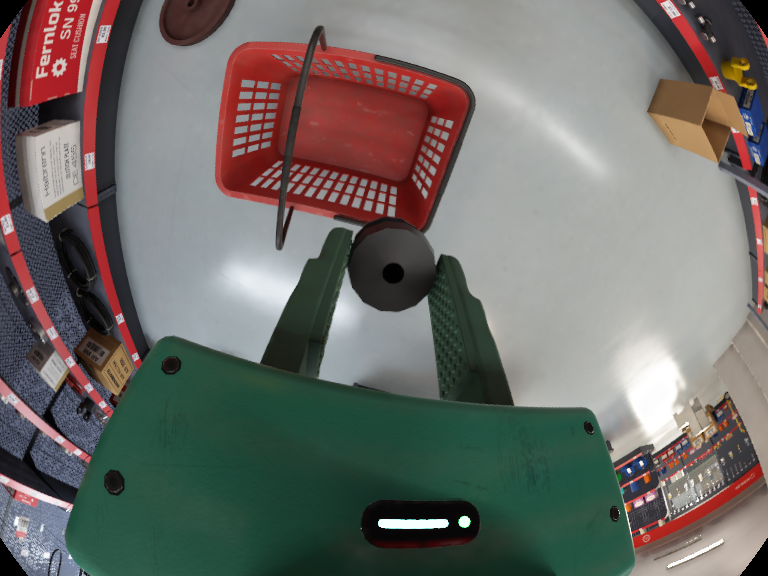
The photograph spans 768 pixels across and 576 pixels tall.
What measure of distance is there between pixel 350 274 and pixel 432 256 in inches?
1.48

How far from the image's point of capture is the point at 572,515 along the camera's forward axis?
0.103 feet

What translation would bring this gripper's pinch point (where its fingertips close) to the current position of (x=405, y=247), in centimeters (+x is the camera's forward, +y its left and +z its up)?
(-2.6, -0.5, -0.2)

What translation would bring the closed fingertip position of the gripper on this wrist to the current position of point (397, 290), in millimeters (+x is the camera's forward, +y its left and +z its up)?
(-20, -2, -21)

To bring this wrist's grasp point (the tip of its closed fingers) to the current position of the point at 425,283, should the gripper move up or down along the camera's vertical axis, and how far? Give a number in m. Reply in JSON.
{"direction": "down", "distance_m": 0.018}

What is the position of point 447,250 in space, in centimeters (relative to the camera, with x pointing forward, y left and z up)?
(77.7, -18.3, 10.8)

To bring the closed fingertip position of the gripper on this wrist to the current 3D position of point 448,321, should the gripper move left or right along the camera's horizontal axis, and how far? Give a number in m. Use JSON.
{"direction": "right", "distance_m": 0.020}

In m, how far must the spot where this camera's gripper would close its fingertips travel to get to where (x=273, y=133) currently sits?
0.607

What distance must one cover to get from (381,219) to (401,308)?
51mm

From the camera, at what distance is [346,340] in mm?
1019

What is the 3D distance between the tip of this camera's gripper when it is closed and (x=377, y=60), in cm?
36.7

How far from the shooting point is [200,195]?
26.85 inches

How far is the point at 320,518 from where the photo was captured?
0.092 ft

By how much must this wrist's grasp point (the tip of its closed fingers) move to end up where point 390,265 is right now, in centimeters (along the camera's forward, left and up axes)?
(0.9, 0.1, -0.8)

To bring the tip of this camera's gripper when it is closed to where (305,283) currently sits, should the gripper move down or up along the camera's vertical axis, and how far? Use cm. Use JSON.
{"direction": "down", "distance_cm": 1.9}

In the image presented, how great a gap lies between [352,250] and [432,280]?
0.039 m

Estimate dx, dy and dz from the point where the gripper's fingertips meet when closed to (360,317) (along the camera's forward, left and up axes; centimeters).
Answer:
(80.0, 8.5, -12.2)

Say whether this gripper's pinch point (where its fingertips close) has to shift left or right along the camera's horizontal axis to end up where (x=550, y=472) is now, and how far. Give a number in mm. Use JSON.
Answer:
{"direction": "right", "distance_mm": 29}

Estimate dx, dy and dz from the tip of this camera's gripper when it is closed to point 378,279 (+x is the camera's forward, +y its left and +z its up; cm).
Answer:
(-2.2, 0.7, -1.6)

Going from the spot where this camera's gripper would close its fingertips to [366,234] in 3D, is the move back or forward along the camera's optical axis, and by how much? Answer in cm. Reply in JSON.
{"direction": "back", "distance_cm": 2.5}
